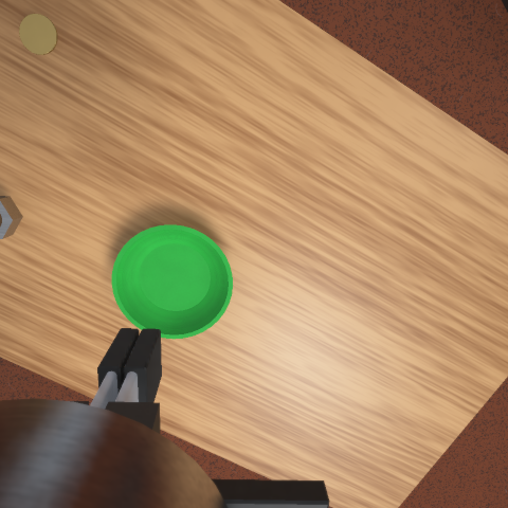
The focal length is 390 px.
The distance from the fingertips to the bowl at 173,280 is 11.9 cm.
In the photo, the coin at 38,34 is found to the left of the gripper.
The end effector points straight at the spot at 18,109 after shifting 9.6 cm to the left and 9.8 cm up.
